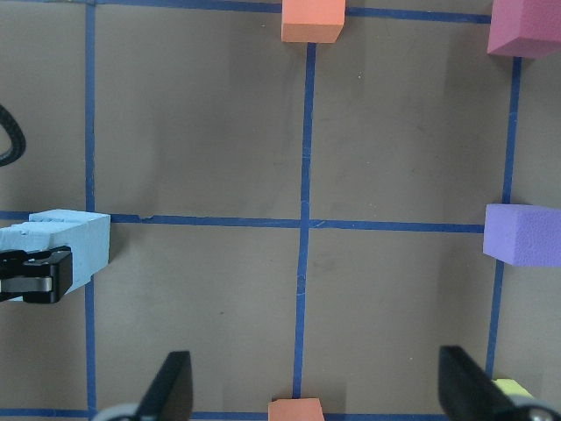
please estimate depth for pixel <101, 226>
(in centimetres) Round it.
44 cm
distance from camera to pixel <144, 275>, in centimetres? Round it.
47 cm
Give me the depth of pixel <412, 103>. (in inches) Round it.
18 in
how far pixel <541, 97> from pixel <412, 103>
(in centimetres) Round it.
15 cm
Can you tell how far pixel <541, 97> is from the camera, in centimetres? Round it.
47 cm
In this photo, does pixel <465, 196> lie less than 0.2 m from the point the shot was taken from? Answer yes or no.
no
